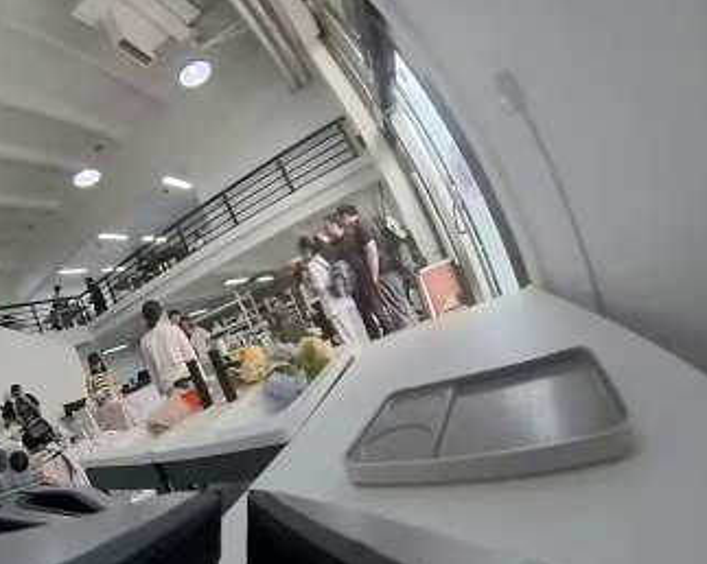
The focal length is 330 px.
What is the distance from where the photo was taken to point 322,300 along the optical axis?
3.176m

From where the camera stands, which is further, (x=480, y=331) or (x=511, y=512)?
(x=480, y=331)

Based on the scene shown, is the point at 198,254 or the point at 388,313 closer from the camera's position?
the point at 388,313

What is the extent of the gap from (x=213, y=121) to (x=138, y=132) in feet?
4.280

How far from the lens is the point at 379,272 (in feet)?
10.789

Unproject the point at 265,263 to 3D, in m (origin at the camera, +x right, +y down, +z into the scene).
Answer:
(-1.398, -0.325, 5.320)

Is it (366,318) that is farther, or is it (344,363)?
(366,318)

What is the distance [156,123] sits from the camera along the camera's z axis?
15.228 ft

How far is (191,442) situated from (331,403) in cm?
33.1

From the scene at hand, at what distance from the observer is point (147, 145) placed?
4.657m

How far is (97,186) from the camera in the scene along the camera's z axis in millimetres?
4460

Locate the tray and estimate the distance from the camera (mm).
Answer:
(493, 416), 399 mm

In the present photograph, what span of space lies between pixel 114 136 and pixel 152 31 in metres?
1.981

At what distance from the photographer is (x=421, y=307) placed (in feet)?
12.592

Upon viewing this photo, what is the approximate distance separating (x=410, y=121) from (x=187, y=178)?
3.710 meters

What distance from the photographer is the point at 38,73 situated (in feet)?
8.250

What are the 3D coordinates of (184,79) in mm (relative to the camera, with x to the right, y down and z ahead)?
(-2130, -2988, 3977)

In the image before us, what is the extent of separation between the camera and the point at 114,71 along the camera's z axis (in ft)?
10.925
